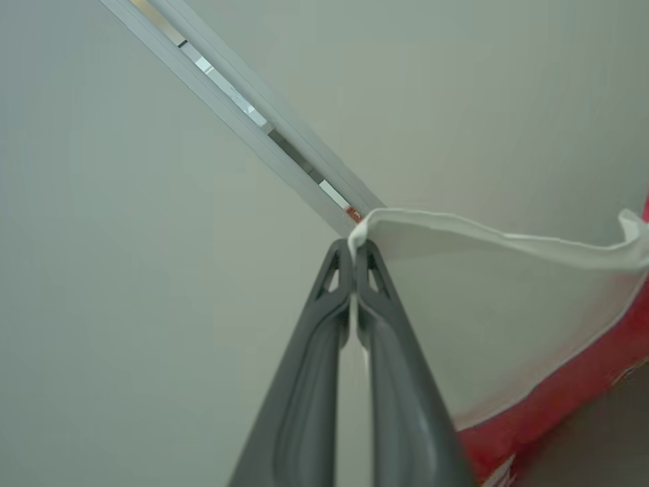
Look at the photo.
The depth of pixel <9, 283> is 44 cm.
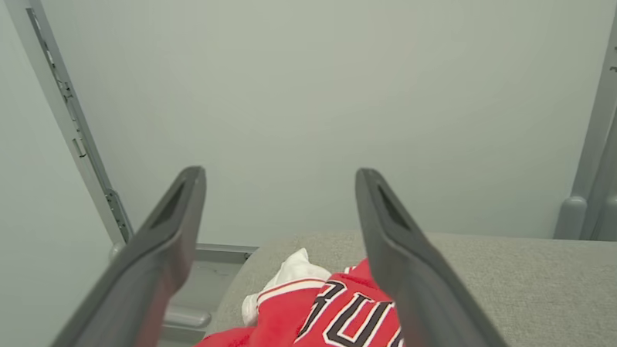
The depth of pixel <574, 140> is 65 cm.
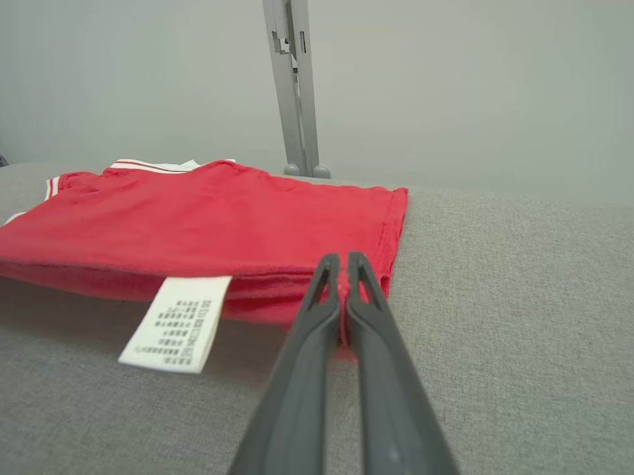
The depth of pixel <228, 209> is 34 cm.
